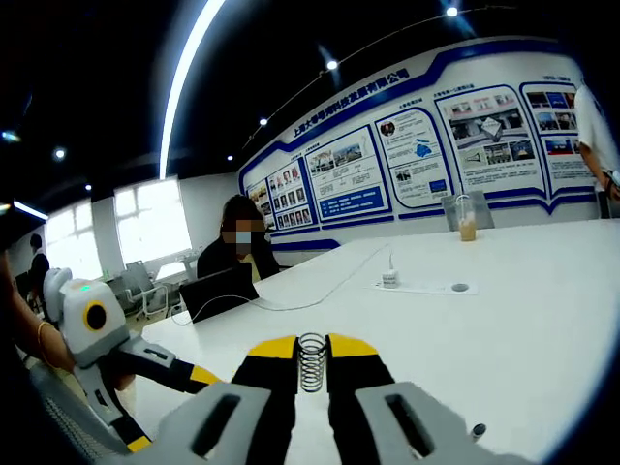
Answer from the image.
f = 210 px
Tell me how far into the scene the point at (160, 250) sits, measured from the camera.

138.3 in

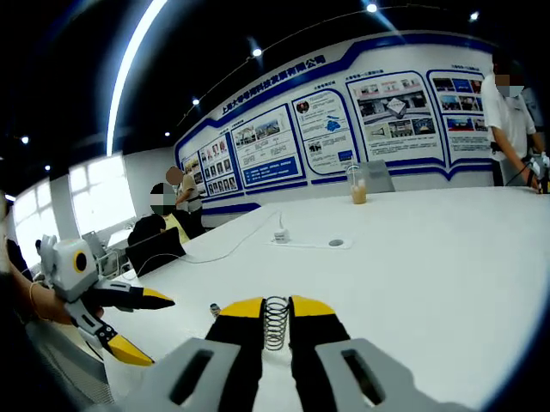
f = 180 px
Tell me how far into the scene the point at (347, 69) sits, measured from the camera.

59.4 in

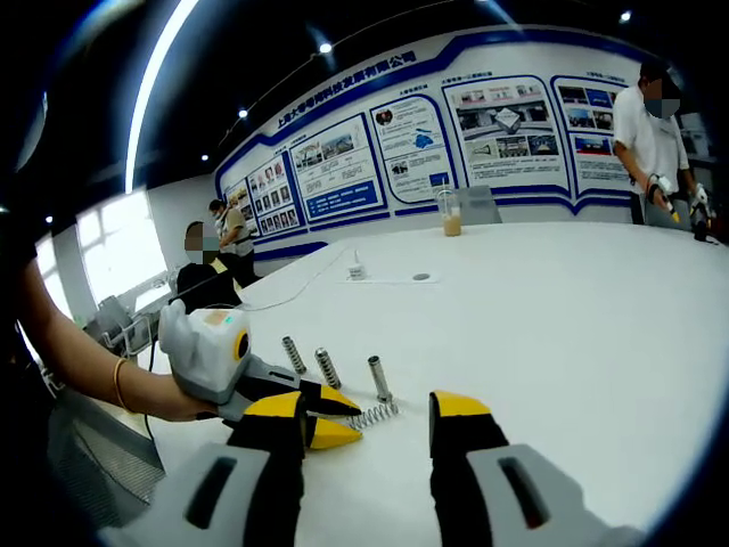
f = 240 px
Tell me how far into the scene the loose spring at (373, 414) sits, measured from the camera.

8.6 in

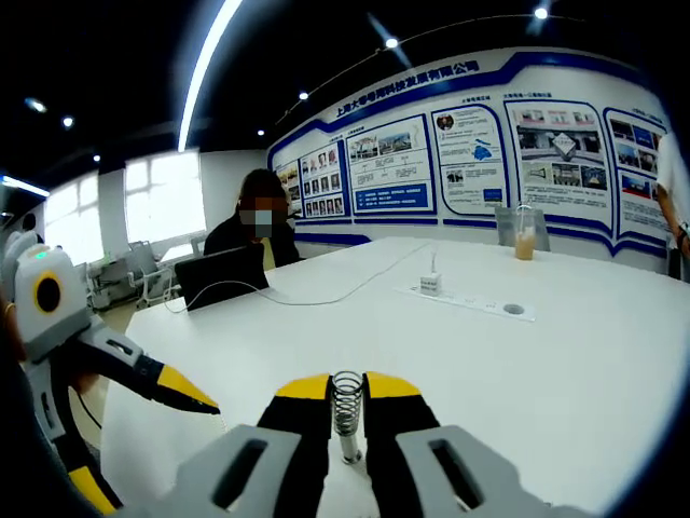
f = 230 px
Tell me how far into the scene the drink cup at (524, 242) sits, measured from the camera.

21.7 in

